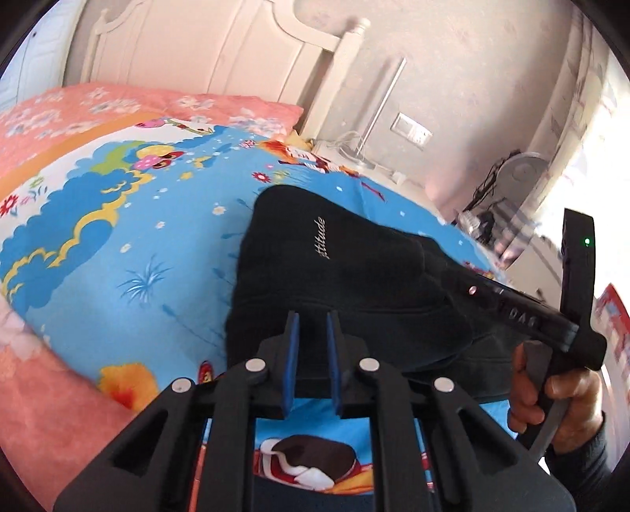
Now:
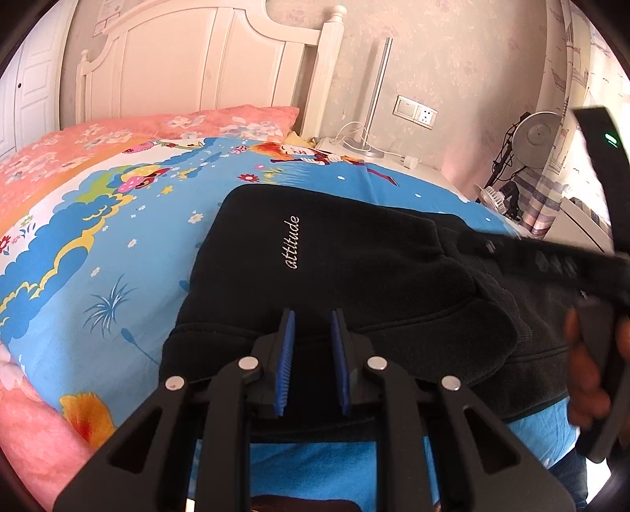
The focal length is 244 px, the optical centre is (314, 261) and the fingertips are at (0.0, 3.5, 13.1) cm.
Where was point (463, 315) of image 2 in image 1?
[433, 316]
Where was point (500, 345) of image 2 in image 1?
[457, 345]
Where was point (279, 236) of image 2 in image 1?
[310, 234]
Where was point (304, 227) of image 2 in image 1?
[329, 229]
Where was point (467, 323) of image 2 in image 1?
[435, 322]
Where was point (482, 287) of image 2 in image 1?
[447, 299]
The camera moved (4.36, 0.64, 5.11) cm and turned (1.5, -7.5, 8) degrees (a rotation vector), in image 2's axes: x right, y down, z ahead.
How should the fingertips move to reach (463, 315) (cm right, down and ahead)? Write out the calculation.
In image 1: (433, 316)
Lens distortion: too large to triangulate
Estimated depth ≈ 13.9 cm
Right of the camera ≈ 10.0 cm
Down from the camera ≈ 3.7 cm
Offset = (right, down, depth) - fingertips = (10.0, 3.7, 13.9) - (0.0, 3.5, 13.1) = (10.0, 0.2, 0.8) cm
Would the fingertips close on that exact spot? no
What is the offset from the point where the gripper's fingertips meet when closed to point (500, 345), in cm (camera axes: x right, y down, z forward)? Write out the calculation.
In image 1: (457, 345)
Lens distortion: too large to triangulate
Estimated depth ≈ 11.4 cm
Right of the camera ≈ 11.8 cm
Down from the camera ≈ 5.4 cm
Offset = (right, down, depth) - fingertips = (11.8, 5.4, 11.4) - (0.0, 3.5, 13.1) = (11.8, 1.9, -1.7) cm
Would the fingertips close on that exact spot? no
